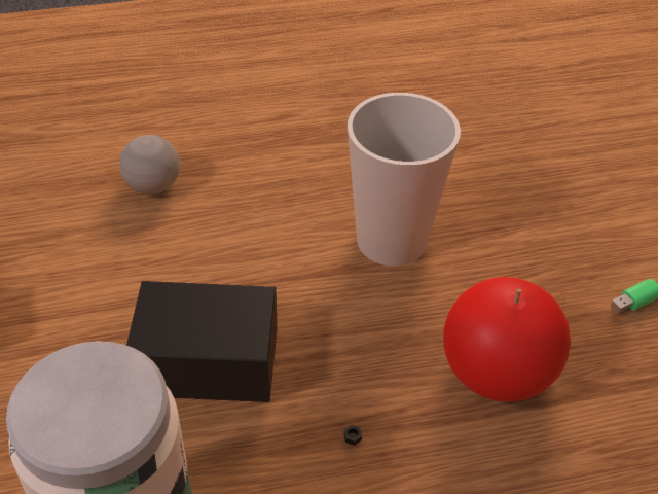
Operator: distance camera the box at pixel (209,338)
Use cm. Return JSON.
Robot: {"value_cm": 53.5}
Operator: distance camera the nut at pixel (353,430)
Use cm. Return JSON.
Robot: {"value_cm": 54.1}
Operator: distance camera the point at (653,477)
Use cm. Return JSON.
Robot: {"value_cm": 52.7}
